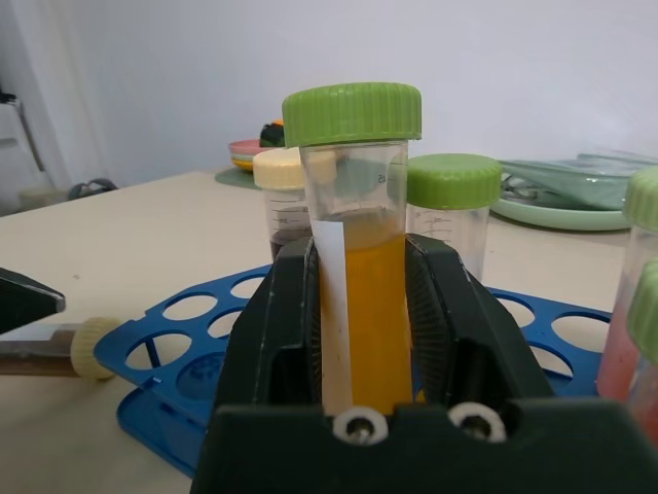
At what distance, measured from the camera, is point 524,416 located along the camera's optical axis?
0.056m

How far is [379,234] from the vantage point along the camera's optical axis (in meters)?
0.096

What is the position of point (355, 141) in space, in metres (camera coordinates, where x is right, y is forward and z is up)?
(0.006, 0.086, 0.022)

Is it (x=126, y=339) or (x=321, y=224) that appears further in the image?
(x=126, y=339)

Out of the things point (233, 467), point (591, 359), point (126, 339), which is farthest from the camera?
point (126, 339)

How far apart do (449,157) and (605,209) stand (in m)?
0.291

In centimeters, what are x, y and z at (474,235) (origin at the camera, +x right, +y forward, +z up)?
(4.7, 13.0, 0.3)

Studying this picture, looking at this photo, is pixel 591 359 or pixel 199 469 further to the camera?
pixel 591 359

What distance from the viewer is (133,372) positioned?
0.159 m

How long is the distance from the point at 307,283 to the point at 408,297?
33mm

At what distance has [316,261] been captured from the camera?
95 millimetres

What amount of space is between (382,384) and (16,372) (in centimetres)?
22.0

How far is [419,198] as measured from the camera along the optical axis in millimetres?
129

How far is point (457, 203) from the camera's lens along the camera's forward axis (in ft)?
0.403

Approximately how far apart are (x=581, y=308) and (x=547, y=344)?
0.110ft

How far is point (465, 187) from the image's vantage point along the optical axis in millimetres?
121

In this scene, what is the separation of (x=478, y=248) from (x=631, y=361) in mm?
55

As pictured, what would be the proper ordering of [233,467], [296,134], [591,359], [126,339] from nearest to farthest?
1. [233,467]
2. [296,134]
3. [591,359]
4. [126,339]

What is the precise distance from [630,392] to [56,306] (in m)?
0.188

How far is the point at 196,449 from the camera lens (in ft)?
0.472

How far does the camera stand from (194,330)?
0.183 m

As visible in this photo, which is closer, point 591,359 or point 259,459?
point 259,459

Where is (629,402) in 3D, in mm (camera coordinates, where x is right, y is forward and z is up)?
(88, 117, -46)
